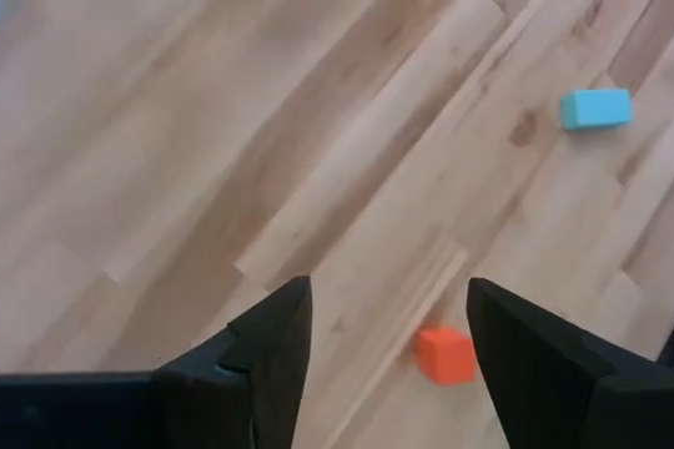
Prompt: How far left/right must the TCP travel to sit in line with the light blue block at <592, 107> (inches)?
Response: Right by 6.9 inches.

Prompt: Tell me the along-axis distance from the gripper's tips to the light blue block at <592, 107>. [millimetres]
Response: 244 millimetres.

